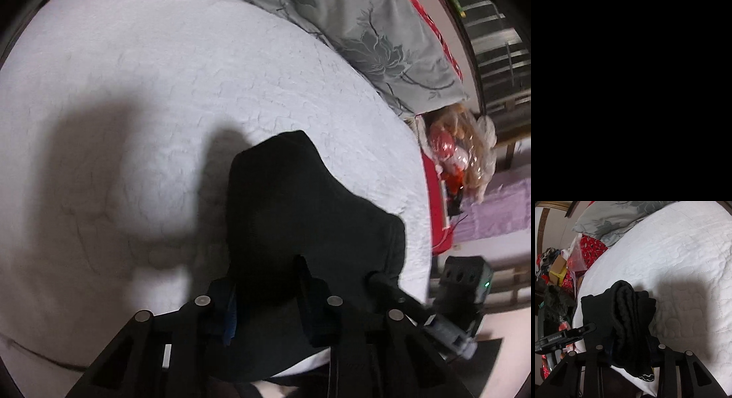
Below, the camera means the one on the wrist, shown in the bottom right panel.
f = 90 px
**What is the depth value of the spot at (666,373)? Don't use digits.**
Four centimetres.

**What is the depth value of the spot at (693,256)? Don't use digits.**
Eleven centimetres.

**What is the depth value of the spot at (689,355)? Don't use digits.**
Six centimetres.

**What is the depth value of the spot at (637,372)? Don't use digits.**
Nine centimetres.

